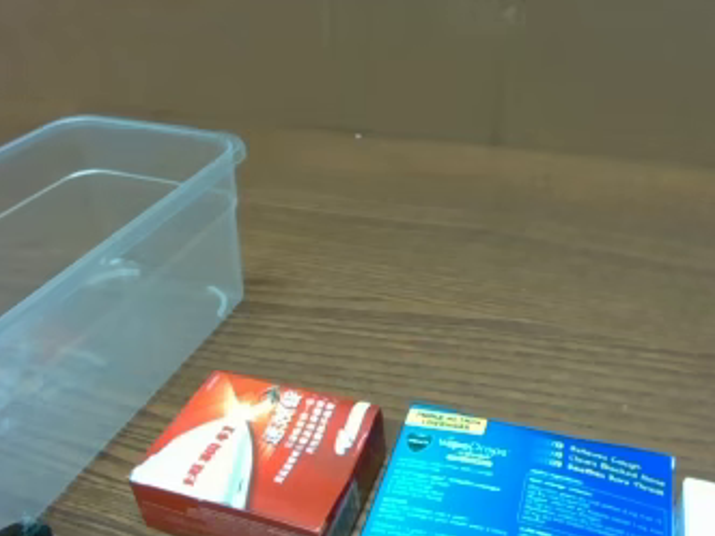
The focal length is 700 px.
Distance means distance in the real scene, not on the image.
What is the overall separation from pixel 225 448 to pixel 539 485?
13.0 cm

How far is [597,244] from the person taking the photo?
1.559 ft

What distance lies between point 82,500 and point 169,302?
103 millimetres

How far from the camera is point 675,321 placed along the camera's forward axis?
0.40m

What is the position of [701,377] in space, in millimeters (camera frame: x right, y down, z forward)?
(181, 58, 357)

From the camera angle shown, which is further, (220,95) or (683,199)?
(220,95)

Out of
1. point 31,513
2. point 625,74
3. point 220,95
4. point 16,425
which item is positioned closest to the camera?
point 16,425

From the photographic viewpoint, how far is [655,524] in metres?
0.25

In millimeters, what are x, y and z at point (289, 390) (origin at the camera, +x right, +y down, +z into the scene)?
(-31, 56, 318)

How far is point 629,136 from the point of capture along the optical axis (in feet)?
1.89

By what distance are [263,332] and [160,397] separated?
71 mm

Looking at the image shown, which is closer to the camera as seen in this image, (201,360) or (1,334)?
(1,334)

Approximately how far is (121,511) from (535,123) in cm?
45.2

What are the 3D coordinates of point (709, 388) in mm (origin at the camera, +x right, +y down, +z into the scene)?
(182, 62, 351)

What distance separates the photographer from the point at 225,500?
0.27 m

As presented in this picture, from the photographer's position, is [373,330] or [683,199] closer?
[373,330]

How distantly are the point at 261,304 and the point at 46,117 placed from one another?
0.42 metres

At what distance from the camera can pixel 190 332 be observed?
385mm

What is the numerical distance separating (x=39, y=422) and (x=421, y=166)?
382 mm

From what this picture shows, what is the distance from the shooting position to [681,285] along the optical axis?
429 mm

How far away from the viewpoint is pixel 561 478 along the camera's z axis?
268mm

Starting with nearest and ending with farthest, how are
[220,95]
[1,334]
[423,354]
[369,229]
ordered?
[1,334] < [423,354] < [369,229] < [220,95]

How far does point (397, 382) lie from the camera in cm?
36.7
